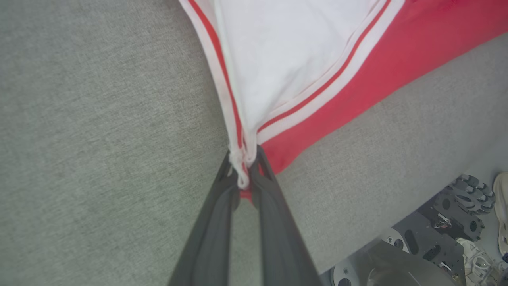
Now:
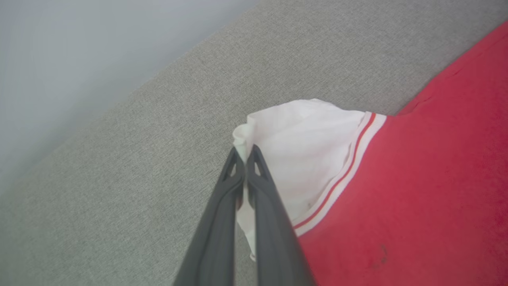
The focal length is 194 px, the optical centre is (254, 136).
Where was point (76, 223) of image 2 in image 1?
out of view
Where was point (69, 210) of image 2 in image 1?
out of view
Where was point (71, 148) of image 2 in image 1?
out of view
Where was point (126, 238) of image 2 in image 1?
out of view
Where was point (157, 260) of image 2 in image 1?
out of view
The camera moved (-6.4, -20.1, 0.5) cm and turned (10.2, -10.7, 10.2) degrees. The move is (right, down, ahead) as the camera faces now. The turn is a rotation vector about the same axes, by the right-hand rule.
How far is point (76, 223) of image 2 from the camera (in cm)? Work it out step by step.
In image 1: out of view, so can't triangulate
Estimated depth ~ 19.2 cm
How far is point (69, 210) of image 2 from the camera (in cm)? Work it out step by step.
In image 1: out of view, so can't triangulate
Estimated depth ~ 19.8 cm
